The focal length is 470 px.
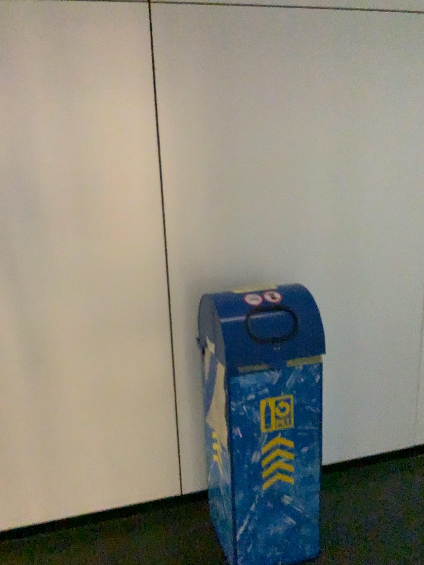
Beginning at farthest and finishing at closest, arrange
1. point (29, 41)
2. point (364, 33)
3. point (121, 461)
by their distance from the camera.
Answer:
point (121, 461) → point (364, 33) → point (29, 41)

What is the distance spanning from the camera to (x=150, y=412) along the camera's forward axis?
2090 millimetres

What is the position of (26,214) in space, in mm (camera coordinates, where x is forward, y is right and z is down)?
(1787, -695, -235)

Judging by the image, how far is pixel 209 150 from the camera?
6.24 feet

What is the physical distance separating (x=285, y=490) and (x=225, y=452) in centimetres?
26

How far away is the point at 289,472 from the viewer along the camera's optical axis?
1.78 metres

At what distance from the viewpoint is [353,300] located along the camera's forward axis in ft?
7.29

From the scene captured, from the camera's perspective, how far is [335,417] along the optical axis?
235 cm

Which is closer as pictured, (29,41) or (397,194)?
(29,41)

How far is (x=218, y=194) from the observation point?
195 centimetres

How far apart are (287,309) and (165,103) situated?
906mm

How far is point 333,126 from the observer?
2.01 meters

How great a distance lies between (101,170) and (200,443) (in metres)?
1.29

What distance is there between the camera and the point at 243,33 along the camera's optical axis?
183cm

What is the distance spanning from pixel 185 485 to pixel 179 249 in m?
1.13

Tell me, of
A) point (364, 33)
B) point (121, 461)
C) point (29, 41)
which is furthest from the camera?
point (121, 461)

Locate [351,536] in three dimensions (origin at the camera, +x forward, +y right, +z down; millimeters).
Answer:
(2012, 594, 1104)

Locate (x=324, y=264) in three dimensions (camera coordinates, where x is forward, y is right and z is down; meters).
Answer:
(2.14, 0.51, -0.05)

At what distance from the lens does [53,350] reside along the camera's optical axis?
1920 millimetres

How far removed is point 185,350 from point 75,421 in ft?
1.81

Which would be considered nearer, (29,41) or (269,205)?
(29,41)

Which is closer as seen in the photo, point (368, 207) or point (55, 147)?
point (55, 147)

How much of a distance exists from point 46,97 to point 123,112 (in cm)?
28
